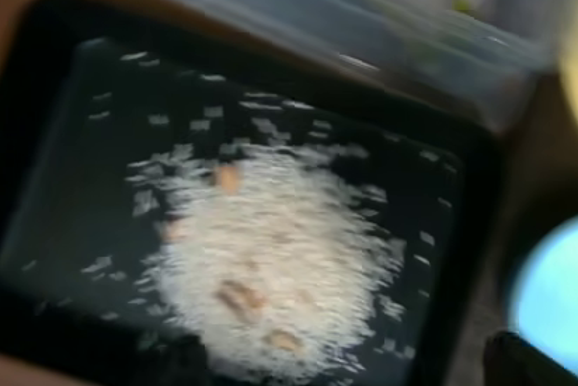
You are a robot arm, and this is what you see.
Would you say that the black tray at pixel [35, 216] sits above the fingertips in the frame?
Yes

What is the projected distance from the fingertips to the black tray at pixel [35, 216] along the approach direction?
Approx. 16.0 cm

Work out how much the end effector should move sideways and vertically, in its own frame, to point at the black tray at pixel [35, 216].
17.9 cm left, then 5.5 cm down

